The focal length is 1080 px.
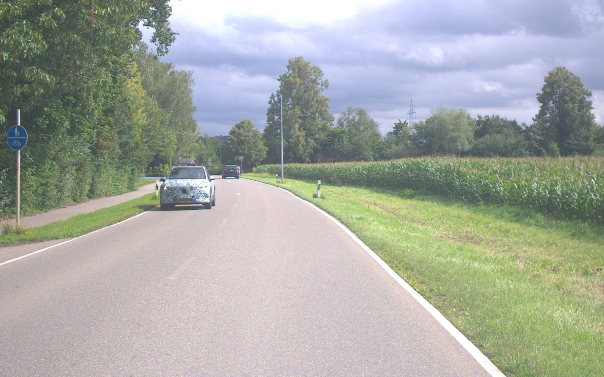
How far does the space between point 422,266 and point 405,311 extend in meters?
5.21

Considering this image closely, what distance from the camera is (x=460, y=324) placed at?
10.7m

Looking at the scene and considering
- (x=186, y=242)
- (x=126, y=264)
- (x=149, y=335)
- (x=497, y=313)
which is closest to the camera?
(x=149, y=335)

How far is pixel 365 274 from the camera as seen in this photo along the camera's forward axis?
15.6 m

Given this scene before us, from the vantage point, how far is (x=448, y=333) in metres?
9.97

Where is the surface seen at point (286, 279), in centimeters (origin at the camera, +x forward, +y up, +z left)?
(1474, -128, 19)

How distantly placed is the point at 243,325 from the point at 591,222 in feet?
62.8

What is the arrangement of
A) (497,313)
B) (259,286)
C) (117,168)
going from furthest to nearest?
(117,168) > (259,286) > (497,313)

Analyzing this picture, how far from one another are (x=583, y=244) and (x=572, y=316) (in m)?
13.4

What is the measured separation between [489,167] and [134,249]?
2775 centimetres

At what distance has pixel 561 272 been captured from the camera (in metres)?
18.3

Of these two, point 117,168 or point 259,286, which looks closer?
point 259,286

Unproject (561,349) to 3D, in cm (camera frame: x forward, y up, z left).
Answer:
(909, -138, -220)

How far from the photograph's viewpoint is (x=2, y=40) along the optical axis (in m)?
28.0

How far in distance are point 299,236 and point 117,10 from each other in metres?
11.2

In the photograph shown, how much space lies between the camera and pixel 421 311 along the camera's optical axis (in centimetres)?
1135

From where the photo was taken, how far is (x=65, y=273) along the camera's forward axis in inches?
625

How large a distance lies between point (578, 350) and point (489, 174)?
36.3 m

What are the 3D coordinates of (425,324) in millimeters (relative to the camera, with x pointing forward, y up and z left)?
(10418, -1344, -1217)

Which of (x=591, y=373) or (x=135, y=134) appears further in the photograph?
(x=135, y=134)

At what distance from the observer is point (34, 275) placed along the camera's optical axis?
15888 mm

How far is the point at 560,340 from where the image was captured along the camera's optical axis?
9.62 m

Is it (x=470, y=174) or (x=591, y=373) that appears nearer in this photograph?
(x=591, y=373)
